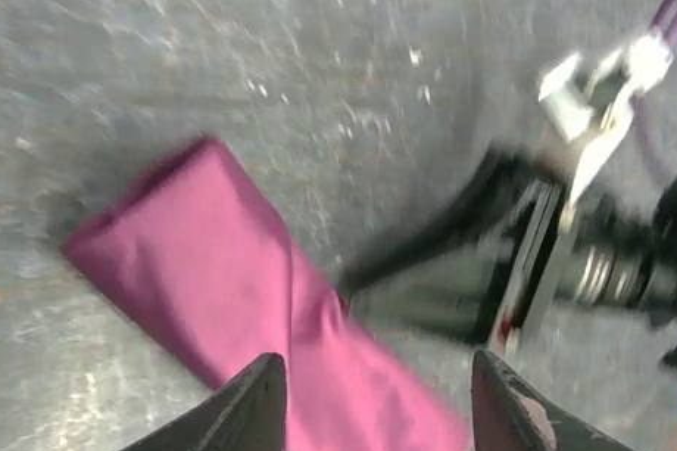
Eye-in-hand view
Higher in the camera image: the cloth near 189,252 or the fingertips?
the cloth near 189,252
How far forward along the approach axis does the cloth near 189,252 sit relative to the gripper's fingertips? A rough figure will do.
0.11 meters
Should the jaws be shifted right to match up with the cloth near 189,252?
no
